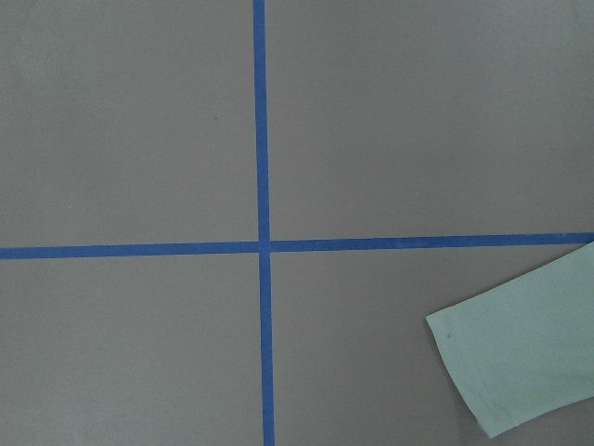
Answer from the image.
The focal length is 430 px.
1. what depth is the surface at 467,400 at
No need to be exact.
Around 38 cm.
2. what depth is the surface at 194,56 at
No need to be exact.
Around 37 cm.
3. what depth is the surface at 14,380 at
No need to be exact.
Around 38 cm.
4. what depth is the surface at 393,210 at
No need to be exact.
Around 38 cm.
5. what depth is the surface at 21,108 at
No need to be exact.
Around 37 cm.
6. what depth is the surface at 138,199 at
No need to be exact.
Around 38 cm.
